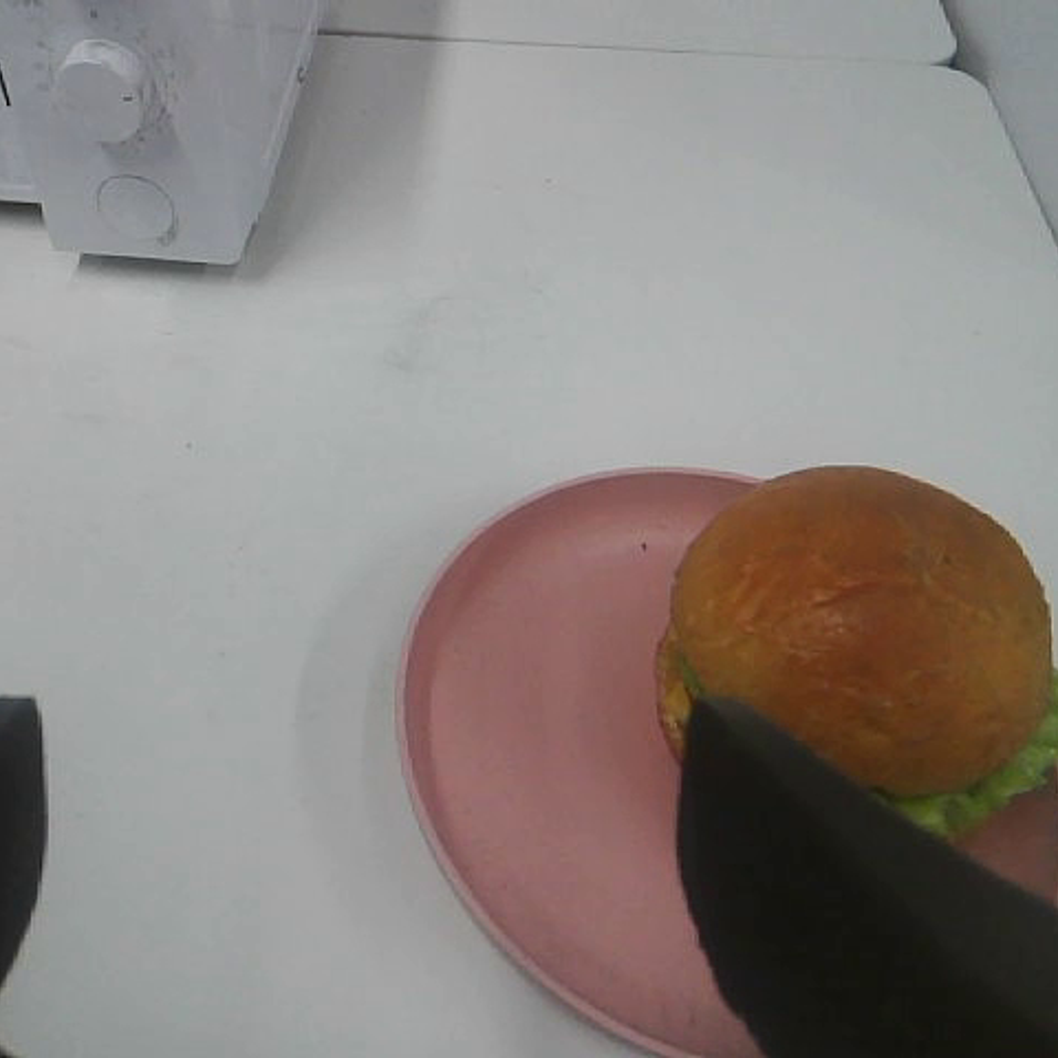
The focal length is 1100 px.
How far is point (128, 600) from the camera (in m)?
0.424
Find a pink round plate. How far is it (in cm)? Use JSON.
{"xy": [538, 765], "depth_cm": 37.1}
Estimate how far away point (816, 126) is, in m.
0.624
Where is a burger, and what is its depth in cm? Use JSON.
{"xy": [847, 600], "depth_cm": 29.9}
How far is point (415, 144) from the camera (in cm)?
61.5
